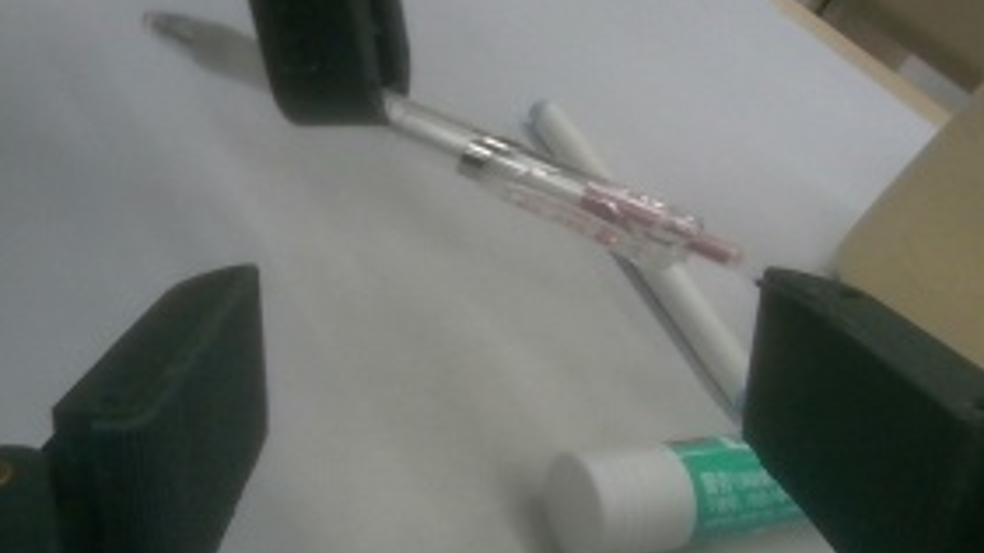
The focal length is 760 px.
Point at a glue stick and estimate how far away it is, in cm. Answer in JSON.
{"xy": [642, 498], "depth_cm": 17.1}
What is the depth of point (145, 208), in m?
0.220
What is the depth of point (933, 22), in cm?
146.9
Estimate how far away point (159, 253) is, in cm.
21.1
